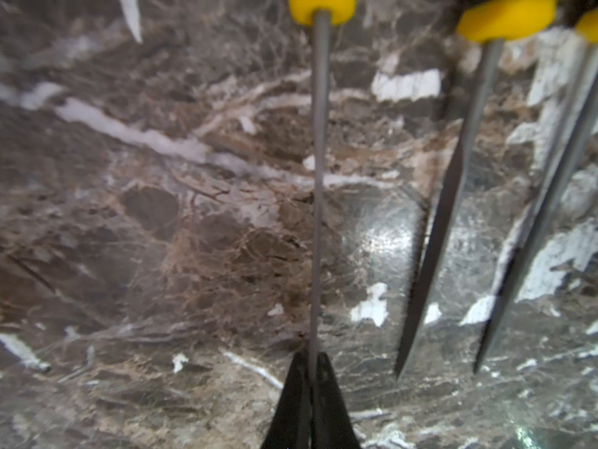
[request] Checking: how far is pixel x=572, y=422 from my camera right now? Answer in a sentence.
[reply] I'd estimate 123 millimetres.
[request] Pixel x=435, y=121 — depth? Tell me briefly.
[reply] 68 millimetres.
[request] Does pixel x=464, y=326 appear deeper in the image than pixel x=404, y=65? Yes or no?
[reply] Yes.
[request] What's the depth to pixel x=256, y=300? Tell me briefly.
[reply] About 92 millimetres from the camera.
